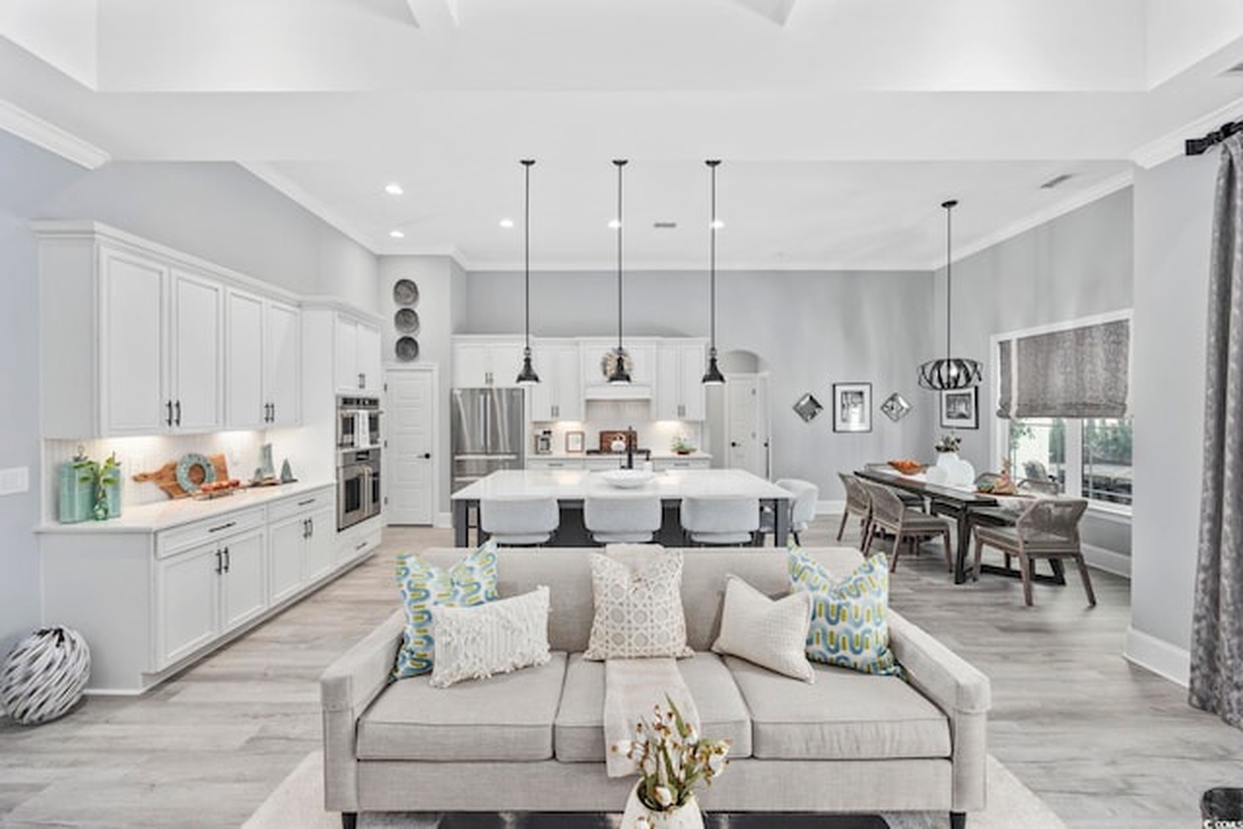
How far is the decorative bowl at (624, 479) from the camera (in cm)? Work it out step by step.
Endpoints: (602, 479), (652, 479)
Real size ≈ 36.9 cm
Apparent size = 652 − 602 = 50 px
Focal length ≈ 630 px
Depth = focal length × real size ÷ apparent size = 630 × 36.9 ÷ 50 = 464.9 cm
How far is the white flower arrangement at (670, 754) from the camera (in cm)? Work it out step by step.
Endpoints: (695, 728), (639, 800)
Real size ≈ 19.6 cm
Apparent size = √((695 − 639)² + (800 − 728)²) = 91 px
Depth = focal length × real size ÷ apparent size = 630 × 19.6 ÷ 91 = 135.7 cm
